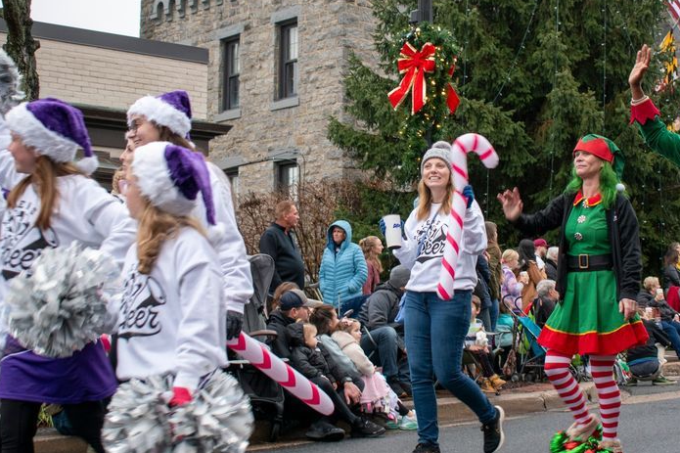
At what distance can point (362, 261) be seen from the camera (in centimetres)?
1245

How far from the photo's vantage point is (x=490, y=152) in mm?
7408

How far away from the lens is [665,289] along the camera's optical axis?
19.9 m

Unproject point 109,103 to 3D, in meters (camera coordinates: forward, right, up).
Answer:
(20.18, -4.45, 2.38)

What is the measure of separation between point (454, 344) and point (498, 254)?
6.35 metres

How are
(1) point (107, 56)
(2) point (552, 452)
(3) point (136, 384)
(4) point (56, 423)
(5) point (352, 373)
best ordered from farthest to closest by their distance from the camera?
(1) point (107, 56) > (5) point (352, 373) > (4) point (56, 423) > (2) point (552, 452) > (3) point (136, 384)

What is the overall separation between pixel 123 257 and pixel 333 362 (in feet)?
16.6

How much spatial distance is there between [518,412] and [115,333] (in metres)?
7.19

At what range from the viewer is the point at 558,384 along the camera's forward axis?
21.8 feet

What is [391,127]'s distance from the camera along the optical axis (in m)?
22.2

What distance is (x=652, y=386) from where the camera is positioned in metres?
13.4

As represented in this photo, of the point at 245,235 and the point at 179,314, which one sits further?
the point at 245,235

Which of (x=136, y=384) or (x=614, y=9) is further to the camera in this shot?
(x=614, y=9)

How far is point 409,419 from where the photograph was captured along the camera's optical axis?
983 cm

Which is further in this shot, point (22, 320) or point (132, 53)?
point (132, 53)

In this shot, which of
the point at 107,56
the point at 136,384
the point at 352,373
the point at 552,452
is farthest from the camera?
the point at 107,56

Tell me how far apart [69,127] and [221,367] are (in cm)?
150

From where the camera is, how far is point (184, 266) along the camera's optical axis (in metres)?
3.97

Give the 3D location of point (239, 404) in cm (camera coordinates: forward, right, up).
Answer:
(379, -36, -64)

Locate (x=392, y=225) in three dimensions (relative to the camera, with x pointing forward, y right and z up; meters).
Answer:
(7.48, 0.38, 0.01)

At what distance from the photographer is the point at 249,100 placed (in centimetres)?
2742

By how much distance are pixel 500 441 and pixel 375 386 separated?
8.30 feet

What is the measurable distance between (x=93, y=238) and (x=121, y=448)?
4.61 feet
